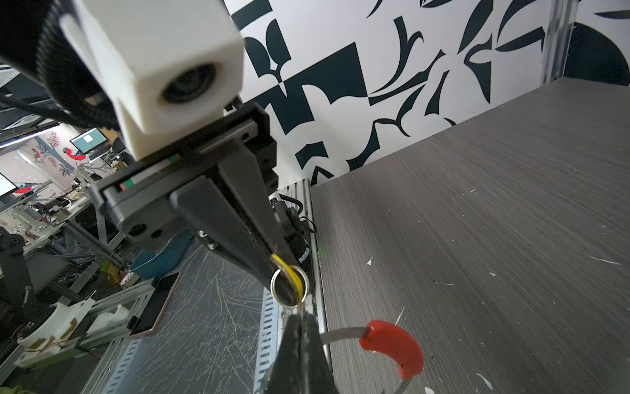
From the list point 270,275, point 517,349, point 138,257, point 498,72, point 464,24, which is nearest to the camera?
point 270,275

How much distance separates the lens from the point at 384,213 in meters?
0.50

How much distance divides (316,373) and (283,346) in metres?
0.01

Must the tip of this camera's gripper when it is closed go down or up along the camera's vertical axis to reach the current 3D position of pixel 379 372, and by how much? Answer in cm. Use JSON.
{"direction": "down", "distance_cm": 16.6}

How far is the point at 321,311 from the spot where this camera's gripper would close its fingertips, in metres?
0.33

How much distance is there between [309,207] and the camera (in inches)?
24.85

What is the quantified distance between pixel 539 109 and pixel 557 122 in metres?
0.07

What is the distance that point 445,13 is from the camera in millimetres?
546

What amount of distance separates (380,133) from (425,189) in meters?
0.27

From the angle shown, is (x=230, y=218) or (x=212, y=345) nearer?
(x=230, y=218)

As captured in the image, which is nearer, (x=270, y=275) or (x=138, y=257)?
(x=270, y=275)

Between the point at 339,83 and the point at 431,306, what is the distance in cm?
54.5

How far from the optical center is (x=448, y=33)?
567 mm

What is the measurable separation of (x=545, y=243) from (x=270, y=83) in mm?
637

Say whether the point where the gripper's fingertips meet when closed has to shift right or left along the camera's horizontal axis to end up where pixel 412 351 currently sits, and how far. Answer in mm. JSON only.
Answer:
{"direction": "right", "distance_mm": 69}

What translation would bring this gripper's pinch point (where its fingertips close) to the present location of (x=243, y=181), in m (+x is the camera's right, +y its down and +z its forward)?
(-0.030, -0.059, 0.024)

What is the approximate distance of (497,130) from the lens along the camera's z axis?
0.53 meters

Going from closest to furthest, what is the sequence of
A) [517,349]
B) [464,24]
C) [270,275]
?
[270,275] < [517,349] < [464,24]

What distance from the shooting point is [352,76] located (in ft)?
2.00

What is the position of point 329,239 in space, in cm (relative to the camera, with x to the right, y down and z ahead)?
(6.7, 8.9, 51.0)

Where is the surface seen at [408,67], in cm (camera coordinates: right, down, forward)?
(29.4, -33.7, 60.4)

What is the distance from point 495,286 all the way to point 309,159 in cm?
54.4

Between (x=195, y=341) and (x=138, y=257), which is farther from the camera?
(x=138, y=257)

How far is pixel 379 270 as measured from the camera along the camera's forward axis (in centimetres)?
40.0

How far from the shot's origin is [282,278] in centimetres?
11.2

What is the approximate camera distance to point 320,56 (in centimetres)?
58.1

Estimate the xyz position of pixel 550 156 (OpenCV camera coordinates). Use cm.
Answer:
(47.5, -7.5, 41.9)
